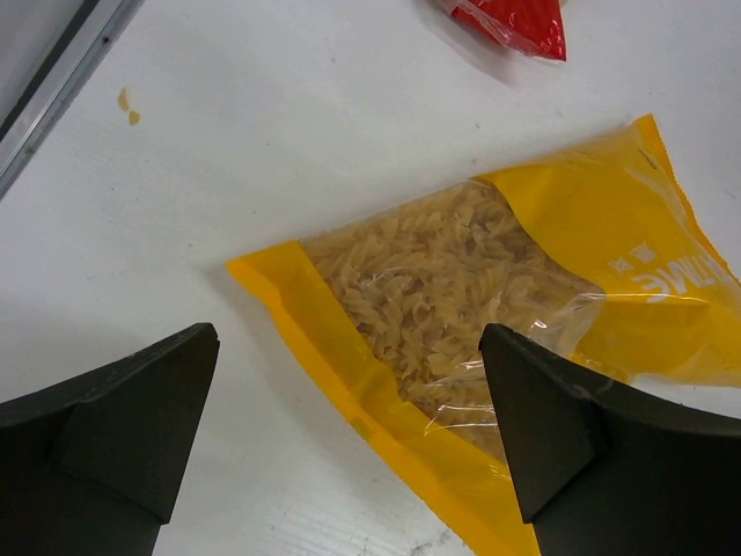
- the yellow pasta bag at pixel 498,290 from gripper fingertips: 8.9 centimetres
